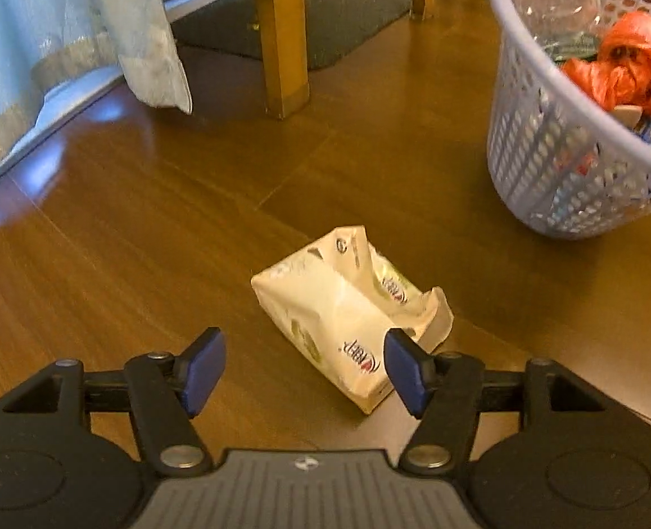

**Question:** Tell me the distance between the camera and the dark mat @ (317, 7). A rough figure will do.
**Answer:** ~67cm

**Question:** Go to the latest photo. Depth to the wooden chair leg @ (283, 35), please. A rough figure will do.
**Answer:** ~38cm

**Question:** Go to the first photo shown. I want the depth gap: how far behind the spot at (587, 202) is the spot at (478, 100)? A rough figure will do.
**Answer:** ~23cm

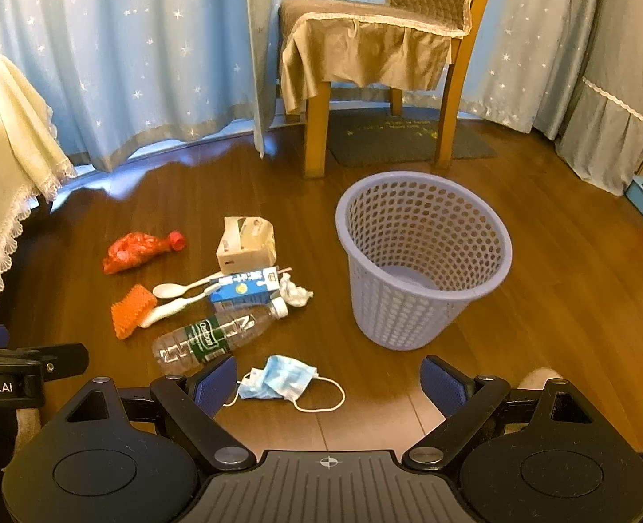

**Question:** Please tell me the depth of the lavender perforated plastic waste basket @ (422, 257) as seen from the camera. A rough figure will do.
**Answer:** ~55cm

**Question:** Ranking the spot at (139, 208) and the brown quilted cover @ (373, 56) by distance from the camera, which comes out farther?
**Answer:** the spot at (139, 208)

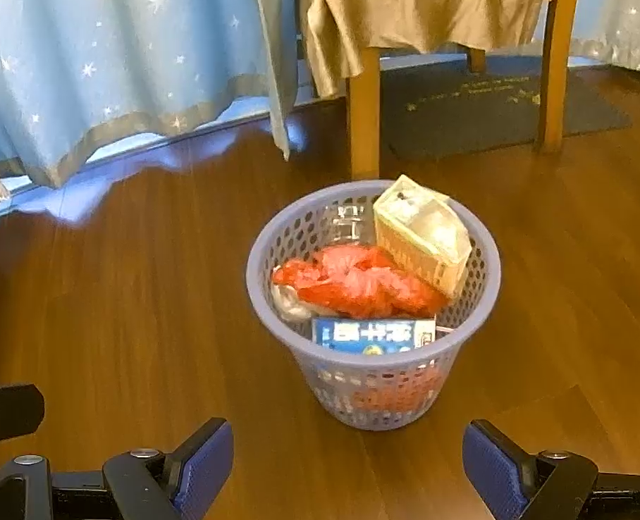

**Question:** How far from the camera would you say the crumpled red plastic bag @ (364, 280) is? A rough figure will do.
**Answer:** ~48cm

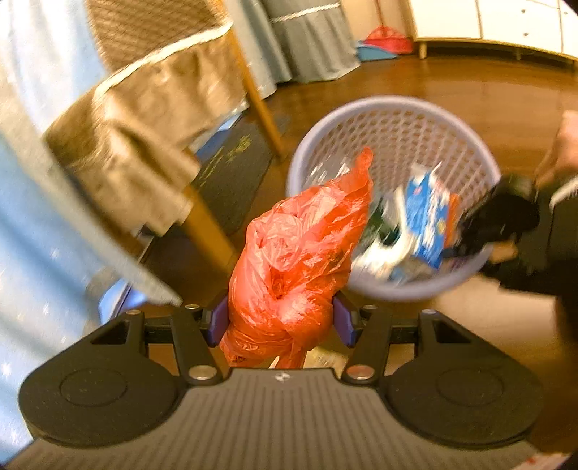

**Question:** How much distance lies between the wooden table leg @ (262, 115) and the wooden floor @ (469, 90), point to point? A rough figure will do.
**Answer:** ~79cm

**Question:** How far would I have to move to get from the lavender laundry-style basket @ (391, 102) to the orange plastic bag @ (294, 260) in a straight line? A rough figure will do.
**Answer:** ~25cm

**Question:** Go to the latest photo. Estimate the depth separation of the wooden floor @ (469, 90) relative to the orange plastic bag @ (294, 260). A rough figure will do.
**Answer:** ~59cm

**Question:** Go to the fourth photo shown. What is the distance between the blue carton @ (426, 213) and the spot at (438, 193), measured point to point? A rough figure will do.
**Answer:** ~4cm

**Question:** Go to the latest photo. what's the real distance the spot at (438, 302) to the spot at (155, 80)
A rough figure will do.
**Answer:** ~52cm

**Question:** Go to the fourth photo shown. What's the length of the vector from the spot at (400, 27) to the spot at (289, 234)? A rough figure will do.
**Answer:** ~163cm

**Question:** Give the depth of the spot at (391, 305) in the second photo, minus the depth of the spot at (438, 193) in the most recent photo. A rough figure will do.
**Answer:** 12cm

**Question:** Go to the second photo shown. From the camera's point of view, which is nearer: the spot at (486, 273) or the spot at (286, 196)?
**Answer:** the spot at (486, 273)

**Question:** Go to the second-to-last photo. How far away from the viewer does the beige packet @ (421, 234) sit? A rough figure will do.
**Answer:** ~47cm

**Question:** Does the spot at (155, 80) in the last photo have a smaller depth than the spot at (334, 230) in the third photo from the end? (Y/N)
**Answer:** Y

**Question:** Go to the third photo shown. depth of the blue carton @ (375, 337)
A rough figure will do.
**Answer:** ~50cm

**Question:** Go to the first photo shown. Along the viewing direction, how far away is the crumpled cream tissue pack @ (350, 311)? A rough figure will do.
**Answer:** ~25cm

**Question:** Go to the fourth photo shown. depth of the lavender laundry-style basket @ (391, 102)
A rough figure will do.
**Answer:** ~28cm

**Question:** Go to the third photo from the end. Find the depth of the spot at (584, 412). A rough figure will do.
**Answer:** ~6cm

